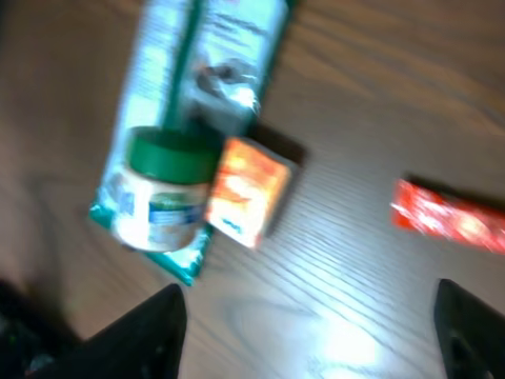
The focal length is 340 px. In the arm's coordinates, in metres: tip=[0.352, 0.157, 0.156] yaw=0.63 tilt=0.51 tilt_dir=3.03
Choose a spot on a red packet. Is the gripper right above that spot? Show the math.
Red packet: at (429, 214)
Spot straight below the gripper: (392, 217)
Gap right in the image ≈ 0.026 m
Gap up in the image ≈ 0.006 m
Image right, in the arm's axes = (cos(yaw), sin(yaw)) = (cos(0.63), sin(0.63)) = (0.808, 0.589)
Image up, in the arm's axes = (-sin(yaw), cos(yaw)) = (-0.589, 0.808)
Move = gap right × image right + gap up × image up = 0.026 × (0.808, 0.589) + 0.006 × (-0.589, 0.808) = (0.017, 0.020) m
Goal = tip + move = (0.352, 0.157) + (0.017, 0.020) = (0.369, 0.177) m
Distance to move = √(0.017² + 0.020²) = 0.026 m
Lined up (within 0.02 m)? 0.026 ≥ 0.02, so no
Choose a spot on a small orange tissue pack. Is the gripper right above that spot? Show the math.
Small orange tissue pack: at (255, 174)
Spot straight below the gripper: (392, 217)
Gap right in the image ≈ -0.098 m
Gap up in the image ≈ 0.030 m
Image right, in the arm's axes = (cos(yaw), sin(yaw)) = (cos(0.63), sin(0.63)) = (0.808, 0.589)
Image up, in the arm's axes = (-sin(yaw), cos(yaw)) = (-0.589, 0.808)
Move = gap right × image right + gap up × image up = -0.098 × (0.808, 0.589) + 0.030 × (-0.589, 0.808) = (-0.097, -0.033) m
Goal = tip + move = (0.352, 0.157) + (-0.097, -0.033) = (0.255, 0.124) m
Distance to move = √((-0.097)² + (-0.033)²) = 0.102 m
Lined up (within 0.02 m)? 0.102 ≥ 0.02, so no
